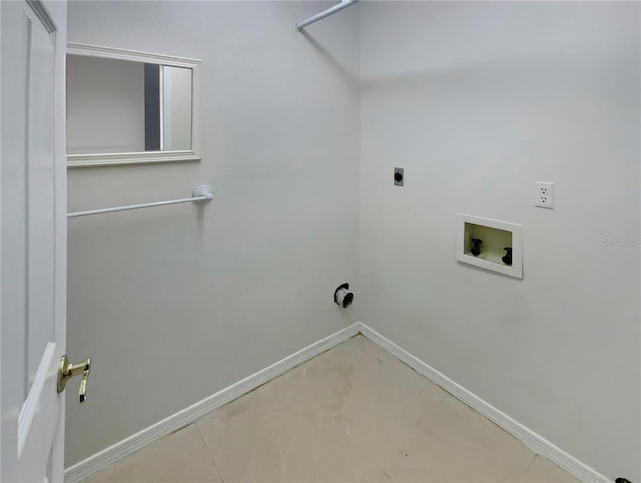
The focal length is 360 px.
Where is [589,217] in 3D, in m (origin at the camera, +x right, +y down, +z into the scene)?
(1.03, -0.09, 1.37)

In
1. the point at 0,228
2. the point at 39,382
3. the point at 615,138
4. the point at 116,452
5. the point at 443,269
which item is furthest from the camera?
the point at 443,269

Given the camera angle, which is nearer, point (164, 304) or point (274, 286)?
point (164, 304)

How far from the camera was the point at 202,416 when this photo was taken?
1.84 m

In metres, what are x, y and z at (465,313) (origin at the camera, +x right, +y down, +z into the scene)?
(0.76, 0.38, 1.88)

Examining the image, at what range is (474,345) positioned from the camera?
1864 mm

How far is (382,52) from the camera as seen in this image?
6.77 feet

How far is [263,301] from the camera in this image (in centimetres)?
201

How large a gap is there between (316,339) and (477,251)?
1.14m

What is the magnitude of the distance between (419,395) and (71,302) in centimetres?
175

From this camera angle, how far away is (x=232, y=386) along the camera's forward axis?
1.95 m

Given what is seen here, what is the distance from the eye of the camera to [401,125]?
2018mm

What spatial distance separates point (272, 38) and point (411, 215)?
1.19 meters

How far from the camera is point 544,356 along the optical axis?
1.58m

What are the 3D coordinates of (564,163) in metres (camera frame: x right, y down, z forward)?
(0.96, -0.31, 1.41)

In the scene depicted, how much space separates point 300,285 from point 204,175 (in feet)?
2.88

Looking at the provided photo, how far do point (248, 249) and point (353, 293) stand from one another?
36.0 inches

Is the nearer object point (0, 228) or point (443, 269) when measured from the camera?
point (0, 228)

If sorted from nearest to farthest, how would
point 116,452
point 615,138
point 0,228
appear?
point 0,228 < point 615,138 < point 116,452

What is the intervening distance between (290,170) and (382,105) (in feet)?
2.24

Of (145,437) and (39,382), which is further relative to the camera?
(145,437)

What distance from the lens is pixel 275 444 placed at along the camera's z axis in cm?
168

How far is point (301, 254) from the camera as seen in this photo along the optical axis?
2.13m
